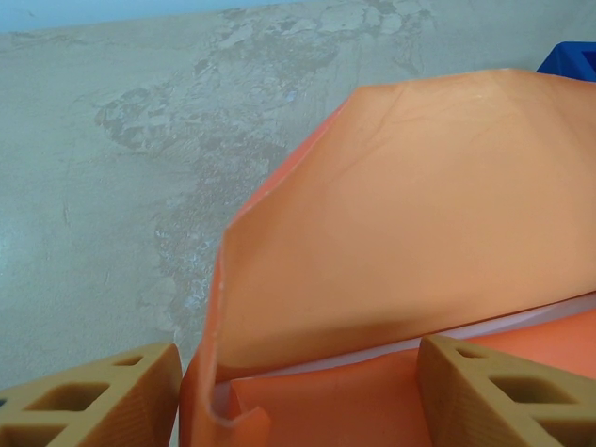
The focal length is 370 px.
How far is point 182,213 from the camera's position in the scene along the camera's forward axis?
27.9 cm

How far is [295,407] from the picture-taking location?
82mm

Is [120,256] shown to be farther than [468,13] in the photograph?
No

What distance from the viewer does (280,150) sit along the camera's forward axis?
317 millimetres

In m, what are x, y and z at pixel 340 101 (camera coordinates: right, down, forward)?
(0.041, -0.117, 0.352)

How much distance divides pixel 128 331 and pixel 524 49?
0.489 m

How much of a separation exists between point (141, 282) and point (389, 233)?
21.4 cm

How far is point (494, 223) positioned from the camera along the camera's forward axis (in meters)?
0.087

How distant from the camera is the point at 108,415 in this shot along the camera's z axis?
0.199ft

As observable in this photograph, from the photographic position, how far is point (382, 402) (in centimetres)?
8.6

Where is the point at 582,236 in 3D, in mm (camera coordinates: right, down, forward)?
(69, 3, 89)

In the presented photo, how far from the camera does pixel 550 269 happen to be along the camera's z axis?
0.091 m

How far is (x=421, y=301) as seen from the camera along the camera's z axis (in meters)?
0.087

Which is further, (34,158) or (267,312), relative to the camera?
(34,158)

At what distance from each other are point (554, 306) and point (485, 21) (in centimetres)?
46.3

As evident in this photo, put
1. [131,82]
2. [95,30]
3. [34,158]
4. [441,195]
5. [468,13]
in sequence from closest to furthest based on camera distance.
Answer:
1. [441,195]
2. [34,158]
3. [131,82]
4. [95,30]
5. [468,13]

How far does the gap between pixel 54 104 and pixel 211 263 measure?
22.1 cm

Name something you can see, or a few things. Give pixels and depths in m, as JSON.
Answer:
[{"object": "blue tape dispenser", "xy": [571, 59], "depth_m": 0.297}]
